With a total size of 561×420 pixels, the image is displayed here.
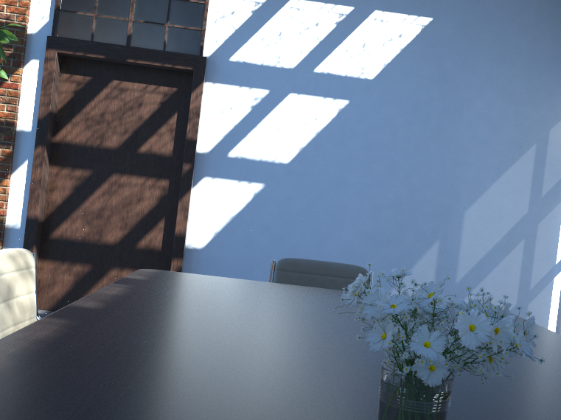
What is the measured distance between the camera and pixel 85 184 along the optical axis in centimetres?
599

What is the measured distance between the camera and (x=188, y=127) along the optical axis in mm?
5862

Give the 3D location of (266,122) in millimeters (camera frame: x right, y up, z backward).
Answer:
(-126, 795, -5966)

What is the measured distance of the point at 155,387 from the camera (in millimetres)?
1287

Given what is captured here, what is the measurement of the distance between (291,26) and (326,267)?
3152mm

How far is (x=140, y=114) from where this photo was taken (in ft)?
19.7

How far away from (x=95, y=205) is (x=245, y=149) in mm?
1454

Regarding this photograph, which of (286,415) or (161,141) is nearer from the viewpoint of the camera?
(286,415)

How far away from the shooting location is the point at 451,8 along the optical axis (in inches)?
236

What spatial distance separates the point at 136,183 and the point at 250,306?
3.84 metres

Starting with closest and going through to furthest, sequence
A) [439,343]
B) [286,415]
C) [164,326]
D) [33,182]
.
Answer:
[439,343], [286,415], [164,326], [33,182]

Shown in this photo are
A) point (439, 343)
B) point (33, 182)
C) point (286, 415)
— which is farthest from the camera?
point (33, 182)

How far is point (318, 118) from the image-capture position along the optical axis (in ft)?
19.6

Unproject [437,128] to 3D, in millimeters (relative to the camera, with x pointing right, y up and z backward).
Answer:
(1453, 753, -5996)

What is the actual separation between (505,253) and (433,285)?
5.34 m

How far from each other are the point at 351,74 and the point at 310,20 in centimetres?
62

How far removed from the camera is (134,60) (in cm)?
585

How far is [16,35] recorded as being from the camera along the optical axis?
586cm

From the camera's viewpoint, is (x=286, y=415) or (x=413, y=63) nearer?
(x=286, y=415)

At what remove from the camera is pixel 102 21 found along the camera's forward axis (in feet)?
19.3

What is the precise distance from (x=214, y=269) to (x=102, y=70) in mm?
2064

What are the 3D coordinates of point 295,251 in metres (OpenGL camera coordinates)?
(0.14, -0.38, -5.98)

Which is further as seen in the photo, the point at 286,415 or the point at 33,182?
the point at 33,182
